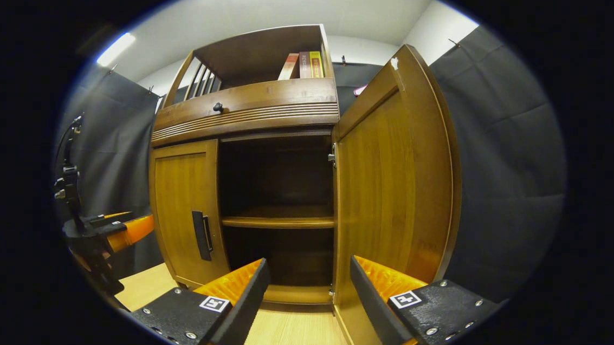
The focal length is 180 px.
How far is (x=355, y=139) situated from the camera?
0.812 feet

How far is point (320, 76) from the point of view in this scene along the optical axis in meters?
0.556

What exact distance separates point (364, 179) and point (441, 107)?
0.506 feet

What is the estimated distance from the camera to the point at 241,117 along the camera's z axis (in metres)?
0.395

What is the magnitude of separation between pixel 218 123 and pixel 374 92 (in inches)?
15.29

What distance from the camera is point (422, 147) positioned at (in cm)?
9.8

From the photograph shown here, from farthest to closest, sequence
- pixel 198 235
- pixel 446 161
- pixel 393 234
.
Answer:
pixel 198 235 → pixel 393 234 → pixel 446 161

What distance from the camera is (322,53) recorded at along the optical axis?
58.2cm

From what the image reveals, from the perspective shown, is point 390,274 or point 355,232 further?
point 355,232

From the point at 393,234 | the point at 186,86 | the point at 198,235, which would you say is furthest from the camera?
the point at 186,86

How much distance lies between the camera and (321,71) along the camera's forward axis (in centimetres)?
56.0

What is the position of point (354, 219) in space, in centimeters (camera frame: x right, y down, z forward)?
(7.4, 8.1, 25.3)

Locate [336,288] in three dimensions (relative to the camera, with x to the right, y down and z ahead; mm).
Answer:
(77, 327, 336)

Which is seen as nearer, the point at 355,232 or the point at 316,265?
the point at 355,232

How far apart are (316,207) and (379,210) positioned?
1.447ft

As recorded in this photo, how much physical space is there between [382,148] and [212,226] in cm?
43.3

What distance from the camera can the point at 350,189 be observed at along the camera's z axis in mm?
279

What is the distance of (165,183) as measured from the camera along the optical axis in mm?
405

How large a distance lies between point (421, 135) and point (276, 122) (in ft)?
1.113

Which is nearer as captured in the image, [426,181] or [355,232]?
[426,181]

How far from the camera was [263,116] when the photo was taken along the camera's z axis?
15.40 inches

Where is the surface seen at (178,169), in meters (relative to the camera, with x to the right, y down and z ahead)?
(-0.370, -0.013, 0.400)

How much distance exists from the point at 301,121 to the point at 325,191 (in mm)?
458
